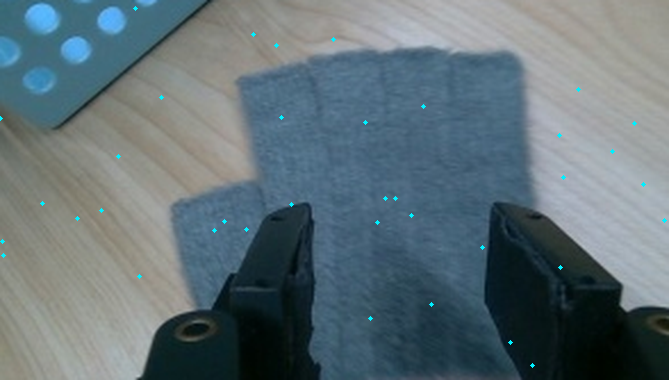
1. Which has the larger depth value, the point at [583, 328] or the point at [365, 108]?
point at [365, 108]
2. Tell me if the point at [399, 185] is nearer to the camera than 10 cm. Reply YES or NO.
NO
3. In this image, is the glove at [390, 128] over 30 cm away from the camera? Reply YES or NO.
NO
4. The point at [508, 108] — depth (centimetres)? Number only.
15.6
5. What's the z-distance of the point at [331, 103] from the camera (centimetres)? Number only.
15.9
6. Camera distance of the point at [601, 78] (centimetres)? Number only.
15.7
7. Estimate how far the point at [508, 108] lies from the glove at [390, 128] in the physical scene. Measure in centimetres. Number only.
3.9
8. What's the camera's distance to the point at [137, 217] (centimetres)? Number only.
16.6
